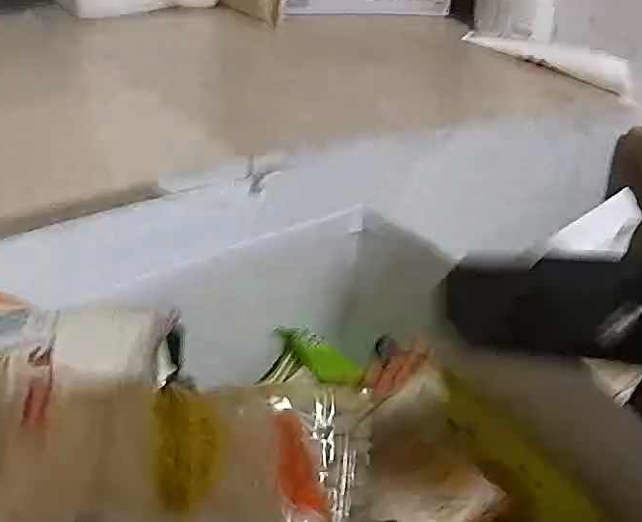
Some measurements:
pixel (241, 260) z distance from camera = 264 mm
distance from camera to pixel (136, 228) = 288 mm
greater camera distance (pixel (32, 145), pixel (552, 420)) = pixel (32, 145)
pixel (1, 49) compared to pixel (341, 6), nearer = pixel (1, 49)
